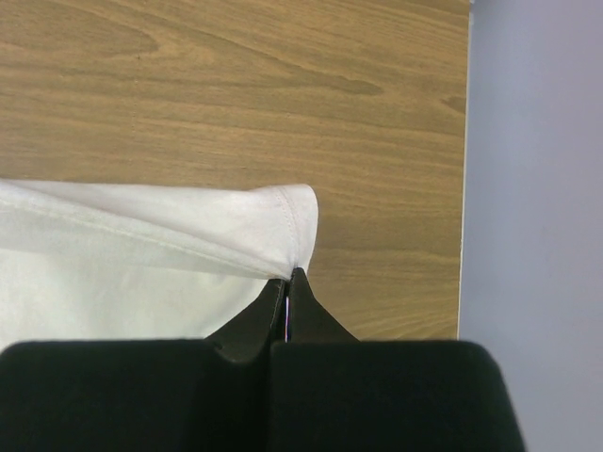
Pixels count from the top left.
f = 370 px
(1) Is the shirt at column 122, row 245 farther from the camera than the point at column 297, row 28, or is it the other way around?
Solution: The point at column 297, row 28.
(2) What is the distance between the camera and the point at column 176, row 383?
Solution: 32 mm.
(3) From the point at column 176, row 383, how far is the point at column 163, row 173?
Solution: 171 mm.
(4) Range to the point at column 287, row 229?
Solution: 198 mm.
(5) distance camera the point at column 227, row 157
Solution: 200 mm.
